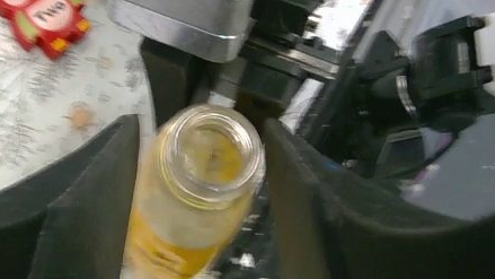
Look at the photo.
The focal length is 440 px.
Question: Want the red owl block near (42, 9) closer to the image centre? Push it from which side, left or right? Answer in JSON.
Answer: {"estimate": "left"}

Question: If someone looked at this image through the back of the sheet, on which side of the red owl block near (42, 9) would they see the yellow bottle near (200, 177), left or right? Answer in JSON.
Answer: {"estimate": "left"}

